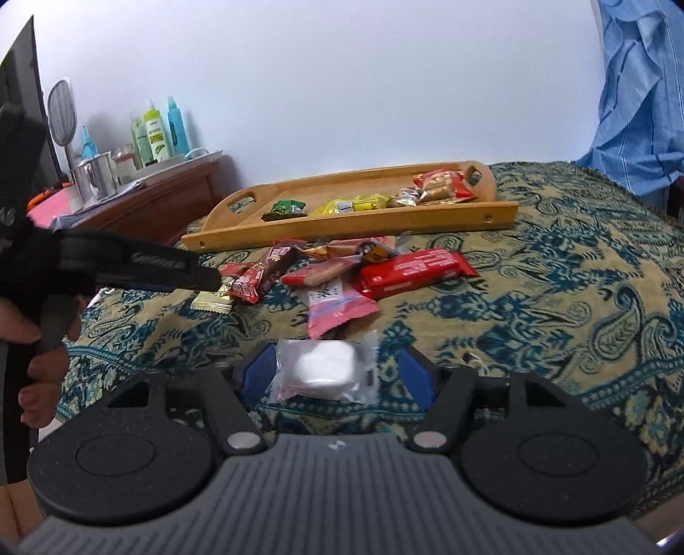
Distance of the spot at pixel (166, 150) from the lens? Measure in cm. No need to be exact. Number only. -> 70
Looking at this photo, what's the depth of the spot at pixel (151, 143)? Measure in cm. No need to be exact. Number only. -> 68
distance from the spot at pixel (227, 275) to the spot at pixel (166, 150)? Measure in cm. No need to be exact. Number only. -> 64
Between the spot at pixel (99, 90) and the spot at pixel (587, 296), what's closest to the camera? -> spot at pixel (587, 296)
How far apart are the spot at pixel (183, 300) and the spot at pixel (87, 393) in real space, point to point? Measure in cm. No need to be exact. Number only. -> 13
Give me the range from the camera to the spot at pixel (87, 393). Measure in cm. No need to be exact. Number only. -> 19
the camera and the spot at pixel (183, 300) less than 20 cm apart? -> No
